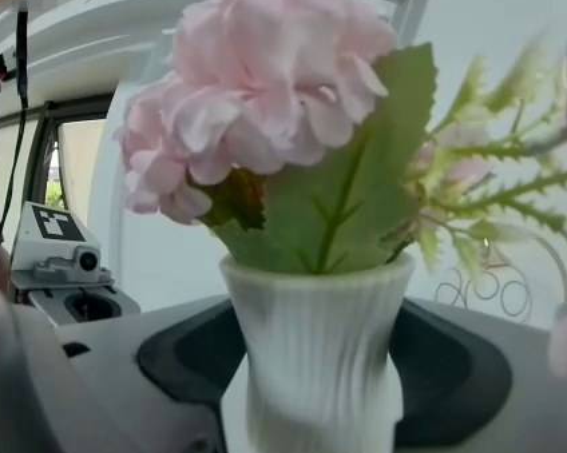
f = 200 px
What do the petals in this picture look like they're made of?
They look like fabric, as on artificial flowers.

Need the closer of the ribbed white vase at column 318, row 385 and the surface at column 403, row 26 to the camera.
The ribbed white vase at column 318, row 385.

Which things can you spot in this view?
I can see pink flowers with green leaves in a ribbed white vase, dark gripper parts, a white device with a black-and-white square marker, a window and some thin curled wire.

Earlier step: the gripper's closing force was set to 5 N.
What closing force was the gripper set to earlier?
5 N

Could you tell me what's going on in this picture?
A close-up view shows a ribbed white vase of pink flowers and green leaves between dark gripper parts, with a white device carrying a square marker and a window in the background.

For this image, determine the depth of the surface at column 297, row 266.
Around 65 mm.

